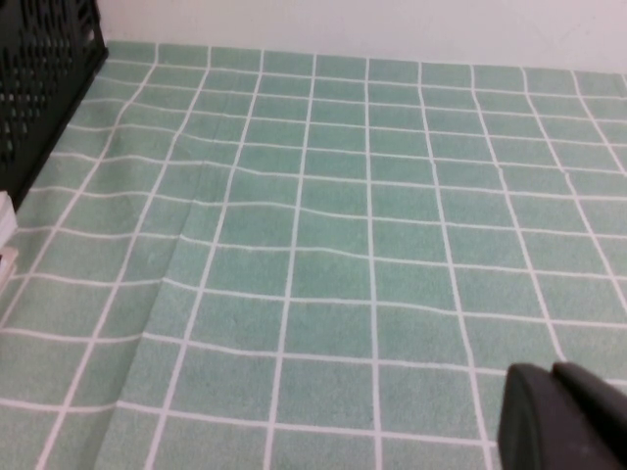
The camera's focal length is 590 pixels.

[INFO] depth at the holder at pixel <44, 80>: 15.2 inches.
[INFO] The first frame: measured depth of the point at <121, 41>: 20.0 inches.
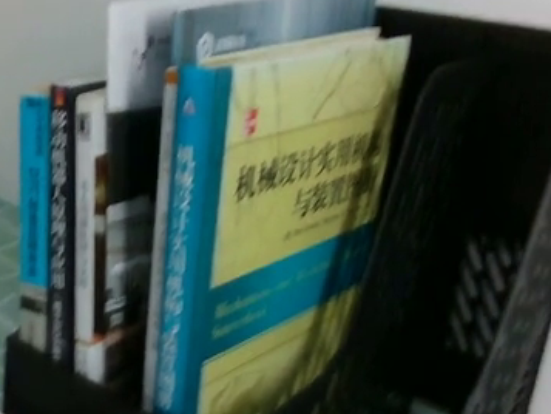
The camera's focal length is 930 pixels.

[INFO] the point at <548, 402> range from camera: 24.3 inches.
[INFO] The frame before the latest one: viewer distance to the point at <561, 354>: 11.9 inches.
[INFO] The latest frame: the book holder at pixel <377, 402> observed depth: 22.7 inches.
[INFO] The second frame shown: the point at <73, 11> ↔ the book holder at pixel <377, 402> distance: 15.7 inches.
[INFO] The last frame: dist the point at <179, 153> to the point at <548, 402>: 12.5 inches.
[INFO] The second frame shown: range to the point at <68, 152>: 18.2 inches.
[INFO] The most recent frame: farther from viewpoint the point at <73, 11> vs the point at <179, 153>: The point at <73, 11>.
